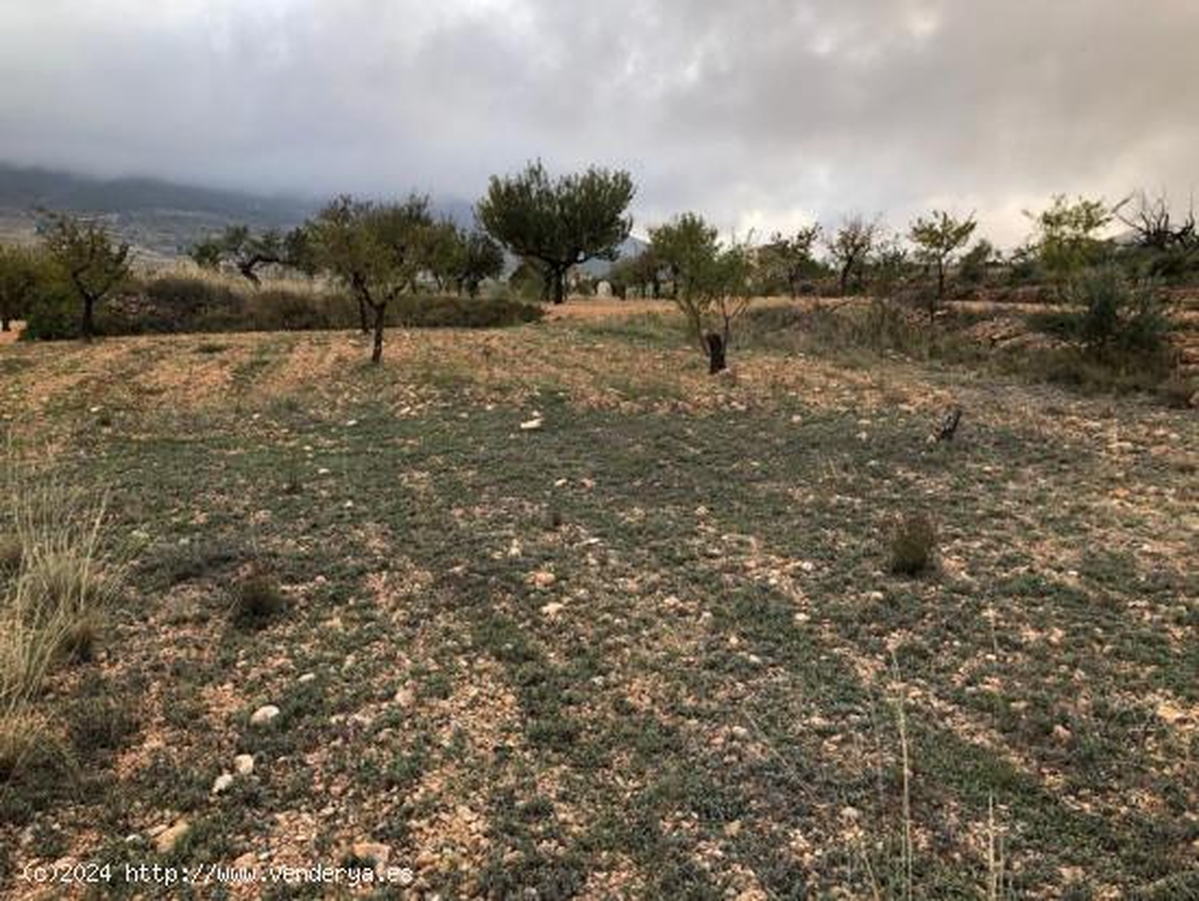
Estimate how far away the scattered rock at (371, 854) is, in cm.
322.0
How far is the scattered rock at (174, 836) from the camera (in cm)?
330.1
